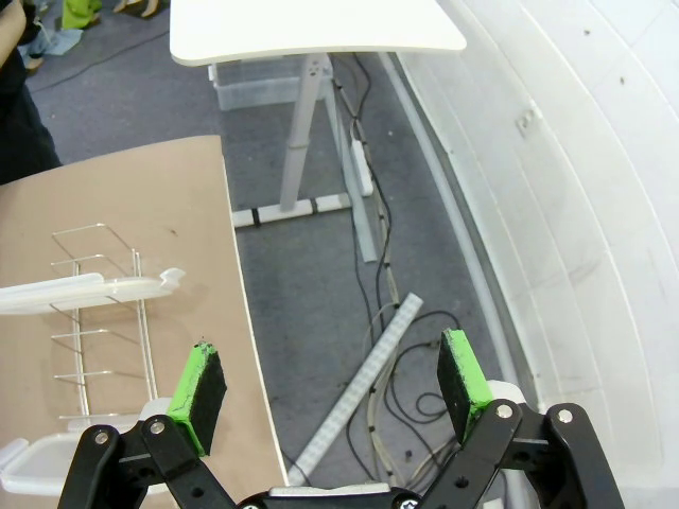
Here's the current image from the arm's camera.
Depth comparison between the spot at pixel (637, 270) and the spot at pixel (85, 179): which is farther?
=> spot at pixel (637, 270)
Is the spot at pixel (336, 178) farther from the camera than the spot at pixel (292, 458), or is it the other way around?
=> spot at pixel (336, 178)
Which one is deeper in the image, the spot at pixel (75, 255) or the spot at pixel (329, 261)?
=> spot at pixel (329, 261)
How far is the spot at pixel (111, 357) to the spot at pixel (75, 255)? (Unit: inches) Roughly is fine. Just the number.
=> 6
